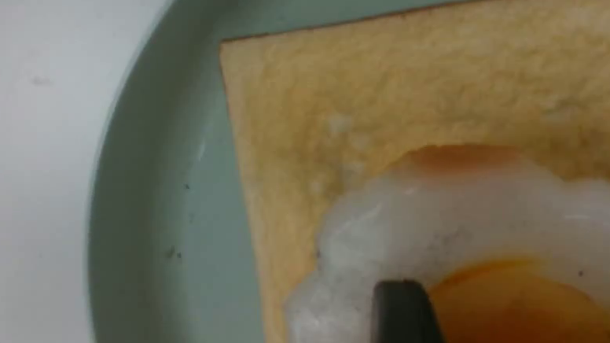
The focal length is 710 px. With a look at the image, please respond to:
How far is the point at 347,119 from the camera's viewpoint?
0.153 meters

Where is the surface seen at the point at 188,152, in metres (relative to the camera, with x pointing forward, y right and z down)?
(0.179, -0.029, -0.005)

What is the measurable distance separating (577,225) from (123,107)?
0.331 feet

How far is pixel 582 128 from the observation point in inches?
5.61

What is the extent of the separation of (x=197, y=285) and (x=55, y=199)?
0.047 metres

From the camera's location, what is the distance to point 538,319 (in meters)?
0.113

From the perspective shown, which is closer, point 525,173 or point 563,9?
point 525,173

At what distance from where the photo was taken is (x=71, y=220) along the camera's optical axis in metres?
0.192

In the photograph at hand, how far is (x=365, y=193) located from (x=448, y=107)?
35mm

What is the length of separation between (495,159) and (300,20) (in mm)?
68

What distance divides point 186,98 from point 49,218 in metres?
0.054

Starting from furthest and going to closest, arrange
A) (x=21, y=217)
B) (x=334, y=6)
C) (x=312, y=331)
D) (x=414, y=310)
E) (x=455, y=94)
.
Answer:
1. (x=21, y=217)
2. (x=334, y=6)
3. (x=455, y=94)
4. (x=312, y=331)
5. (x=414, y=310)

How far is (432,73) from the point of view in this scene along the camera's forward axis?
0.482 ft

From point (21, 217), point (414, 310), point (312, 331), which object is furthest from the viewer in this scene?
point (21, 217)

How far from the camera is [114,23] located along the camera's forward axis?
18.2 cm

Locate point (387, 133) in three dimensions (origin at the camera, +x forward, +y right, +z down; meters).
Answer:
(0.151, 0.017, -0.008)

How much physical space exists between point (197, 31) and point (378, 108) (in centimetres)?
4.8

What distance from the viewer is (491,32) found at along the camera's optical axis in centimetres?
14.4

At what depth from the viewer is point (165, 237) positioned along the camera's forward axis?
18.0cm

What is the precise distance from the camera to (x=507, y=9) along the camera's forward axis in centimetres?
14.3

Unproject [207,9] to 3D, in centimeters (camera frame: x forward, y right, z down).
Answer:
(16.5, -2.3, -3.8)

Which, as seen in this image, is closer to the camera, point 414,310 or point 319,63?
point 414,310

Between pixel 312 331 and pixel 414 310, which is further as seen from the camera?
pixel 312 331
